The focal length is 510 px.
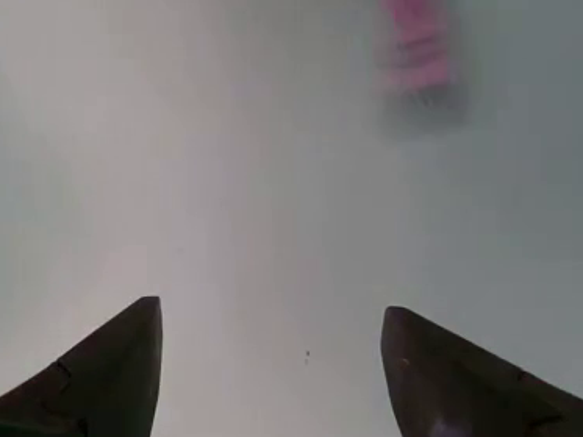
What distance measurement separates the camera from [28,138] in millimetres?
241

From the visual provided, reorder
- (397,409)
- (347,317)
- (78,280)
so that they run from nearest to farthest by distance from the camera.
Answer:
1. (397,409)
2. (347,317)
3. (78,280)

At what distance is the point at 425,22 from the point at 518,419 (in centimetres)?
10.3

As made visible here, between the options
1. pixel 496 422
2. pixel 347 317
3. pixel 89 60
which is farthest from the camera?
pixel 89 60

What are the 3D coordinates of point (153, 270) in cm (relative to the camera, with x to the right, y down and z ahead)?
(-6.1, 2.3, 21.5)

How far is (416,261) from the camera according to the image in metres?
0.154

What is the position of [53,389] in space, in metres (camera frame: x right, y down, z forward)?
(-0.031, 0.022, 0.061)

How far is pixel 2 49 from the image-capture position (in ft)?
0.775

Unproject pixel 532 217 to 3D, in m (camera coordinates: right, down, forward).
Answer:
(0.059, 0.000, 0.136)

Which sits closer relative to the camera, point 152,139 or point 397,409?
point 397,409

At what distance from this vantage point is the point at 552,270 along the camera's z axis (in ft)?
0.447

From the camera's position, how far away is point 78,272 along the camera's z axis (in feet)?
0.807

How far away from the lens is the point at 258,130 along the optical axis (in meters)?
0.171

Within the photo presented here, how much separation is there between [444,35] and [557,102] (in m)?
0.031

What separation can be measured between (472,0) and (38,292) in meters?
0.255

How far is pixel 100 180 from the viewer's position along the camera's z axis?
220 millimetres

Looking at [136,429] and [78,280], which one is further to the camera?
[78,280]

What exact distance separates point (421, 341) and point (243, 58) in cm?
11.3

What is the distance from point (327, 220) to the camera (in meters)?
0.166

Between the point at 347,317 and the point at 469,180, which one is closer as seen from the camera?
the point at 469,180

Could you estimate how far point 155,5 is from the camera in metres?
0.181

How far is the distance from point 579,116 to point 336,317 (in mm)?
89

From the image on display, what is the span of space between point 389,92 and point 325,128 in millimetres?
22
